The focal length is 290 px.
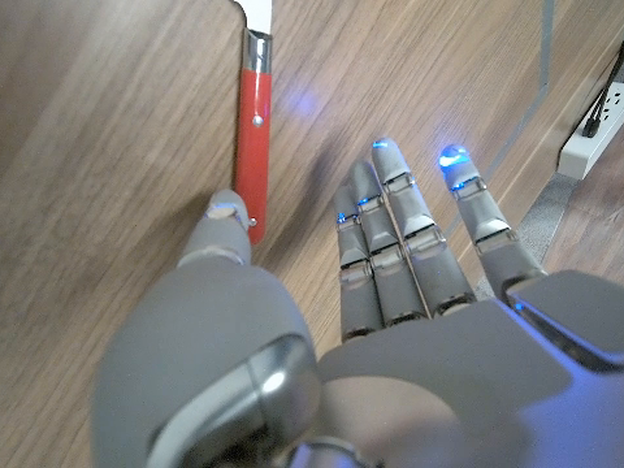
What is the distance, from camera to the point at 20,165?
11.6 cm

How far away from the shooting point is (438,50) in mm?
216

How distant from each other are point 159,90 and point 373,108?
0.437 feet

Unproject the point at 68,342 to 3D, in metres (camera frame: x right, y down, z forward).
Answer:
(-0.122, 0.051, 0.152)

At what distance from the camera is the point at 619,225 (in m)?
0.489

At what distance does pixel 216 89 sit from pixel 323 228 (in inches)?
4.50

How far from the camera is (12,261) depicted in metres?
0.126

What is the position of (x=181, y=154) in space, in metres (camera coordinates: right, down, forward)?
(-0.062, -0.035, 0.145)

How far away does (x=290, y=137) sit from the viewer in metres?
0.175

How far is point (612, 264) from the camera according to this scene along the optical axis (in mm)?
483

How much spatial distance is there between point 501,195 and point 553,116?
125 mm

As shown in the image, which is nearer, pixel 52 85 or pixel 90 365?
pixel 52 85

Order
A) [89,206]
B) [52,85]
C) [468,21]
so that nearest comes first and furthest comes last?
1. [52,85]
2. [89,206]
3. [468,21]

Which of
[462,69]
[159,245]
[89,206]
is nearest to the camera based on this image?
[89,206]

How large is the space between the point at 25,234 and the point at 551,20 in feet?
1.470

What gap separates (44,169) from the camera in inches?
4.72

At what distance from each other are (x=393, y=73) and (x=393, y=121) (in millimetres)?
31

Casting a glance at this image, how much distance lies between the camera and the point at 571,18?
0.316 m

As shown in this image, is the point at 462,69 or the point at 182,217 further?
the point at 462,69

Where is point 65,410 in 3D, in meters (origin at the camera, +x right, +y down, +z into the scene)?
(-0.137, 0.091, 0.166)

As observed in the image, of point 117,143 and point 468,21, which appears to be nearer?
point 117,143

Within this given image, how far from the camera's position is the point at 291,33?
0.151 meters

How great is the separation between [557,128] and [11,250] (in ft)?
2.040
